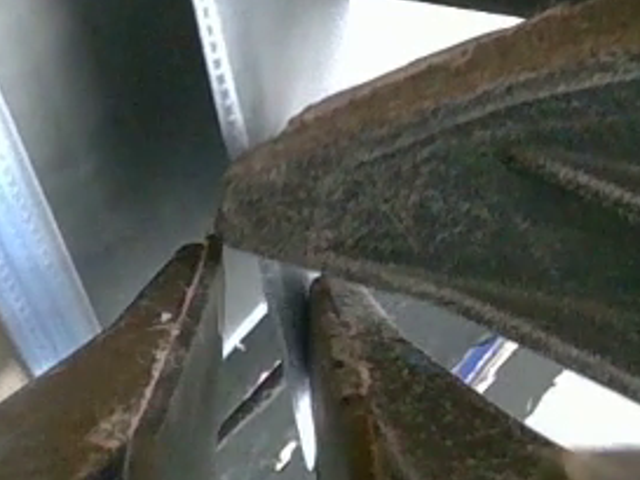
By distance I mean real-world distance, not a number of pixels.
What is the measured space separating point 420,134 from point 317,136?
0.038 feet

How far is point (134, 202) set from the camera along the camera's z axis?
0.534 feet

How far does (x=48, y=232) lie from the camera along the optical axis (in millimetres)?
151

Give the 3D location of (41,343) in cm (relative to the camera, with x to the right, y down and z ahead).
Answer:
(-4.4, 1.6, 15.8)

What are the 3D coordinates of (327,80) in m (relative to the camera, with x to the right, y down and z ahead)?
(0.001, -0.024, 0.153)

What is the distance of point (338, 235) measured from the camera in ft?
0.379

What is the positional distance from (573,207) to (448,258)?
0.015 metres

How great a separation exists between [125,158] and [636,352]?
0.082 metres

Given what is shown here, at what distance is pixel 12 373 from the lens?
0.157 meters

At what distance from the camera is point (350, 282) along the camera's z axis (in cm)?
13.0

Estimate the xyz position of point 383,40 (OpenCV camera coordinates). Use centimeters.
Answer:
(1.1, -3.4, 17.3)

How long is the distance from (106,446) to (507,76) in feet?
0.163

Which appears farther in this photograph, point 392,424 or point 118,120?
point 118,120

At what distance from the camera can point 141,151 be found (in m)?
0.160

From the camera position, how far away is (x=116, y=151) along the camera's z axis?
0.155 meters

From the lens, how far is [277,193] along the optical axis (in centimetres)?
11.3

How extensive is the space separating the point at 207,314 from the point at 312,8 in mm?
50

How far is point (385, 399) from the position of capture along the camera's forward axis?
3.65 inches

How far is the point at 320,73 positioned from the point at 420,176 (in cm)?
4.7
